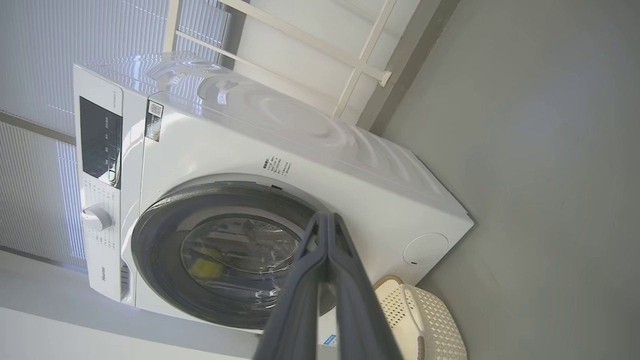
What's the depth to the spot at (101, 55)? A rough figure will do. 99 cm
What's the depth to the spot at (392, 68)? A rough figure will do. 103 cm
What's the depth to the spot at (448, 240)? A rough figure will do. 52 cm
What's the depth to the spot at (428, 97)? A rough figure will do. 86 cm
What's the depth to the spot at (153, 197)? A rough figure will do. 45 cm
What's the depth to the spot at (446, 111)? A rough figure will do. 75 cm
